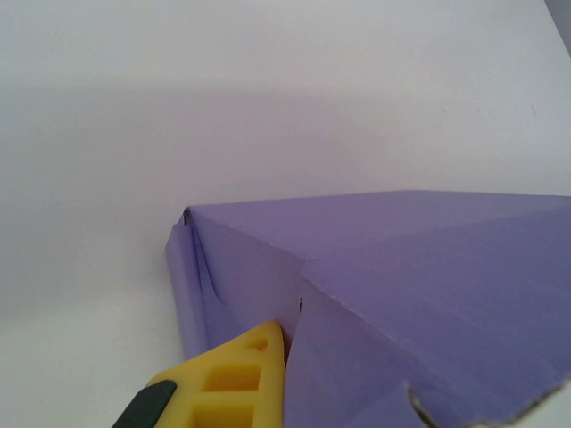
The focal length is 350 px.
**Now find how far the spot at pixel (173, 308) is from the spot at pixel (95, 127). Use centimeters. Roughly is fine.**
10

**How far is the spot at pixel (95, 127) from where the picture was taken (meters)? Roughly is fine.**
0.18

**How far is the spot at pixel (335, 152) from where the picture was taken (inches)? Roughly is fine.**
10

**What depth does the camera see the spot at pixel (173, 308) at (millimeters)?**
176

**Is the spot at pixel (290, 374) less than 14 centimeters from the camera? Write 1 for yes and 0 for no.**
1

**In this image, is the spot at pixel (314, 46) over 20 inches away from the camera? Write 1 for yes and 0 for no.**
0

